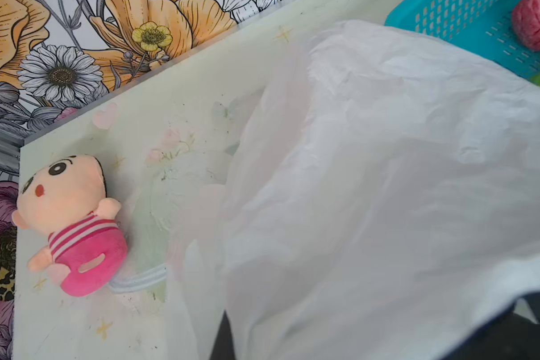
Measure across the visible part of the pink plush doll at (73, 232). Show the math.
True size ≈ 16.5 cm
Opposite edges: (50, 164), (93, 291)
Size in pixels = √((93 - 50)² + (291 - 164)²) = 134 px
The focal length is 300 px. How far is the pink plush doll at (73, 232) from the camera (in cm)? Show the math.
Distance from the camera = focal length × true size / size in pixels = 300 × 16.5 / 134 = 36.9 cm
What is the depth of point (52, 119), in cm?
58.6
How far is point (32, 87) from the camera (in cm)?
51.2
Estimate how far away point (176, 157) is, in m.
0.458
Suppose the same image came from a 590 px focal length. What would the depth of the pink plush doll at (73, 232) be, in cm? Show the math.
Distance from the camera = focal length × true size / size in pixels = 590 × 16.5 / 134 = 72.6 cm
